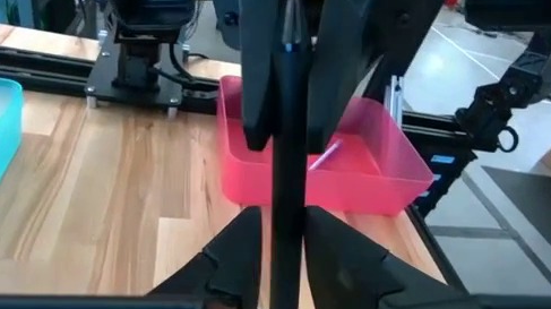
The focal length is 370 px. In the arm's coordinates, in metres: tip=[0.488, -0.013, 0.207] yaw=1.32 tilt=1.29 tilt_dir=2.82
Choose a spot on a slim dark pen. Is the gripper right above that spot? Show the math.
Slim dark pen: at (284, 147)
Where the gripper would land: (288, 224)
Error right in the image ≈ -0.007 m
Error up in the image ≈ 0.004 m
Image right, in the arm's axes = (cos(yaw), sin(yaw)) = (cos(1.32), sin(1.32)) = (0.248, 0.969)
Image up, in the arm's axes = (-sin(yaw), cos(yaw)) = (-0.969, 0.248)
Move = error right · image right + error up · image up = -0.007 · (0.248, 0.969) + 0.004 · (-0.969, 0.248) = (-0.006, -0.006) m
Target = tip + move = (0.488, -0.013) + (-0.006, -0.006) = (0.482, -0.019) m
Length of the move = √((-0.006)² + (-0.006)²) = 0.008 m
Lined up (within 0.02 m)? 0.008 < 0.02, so yes
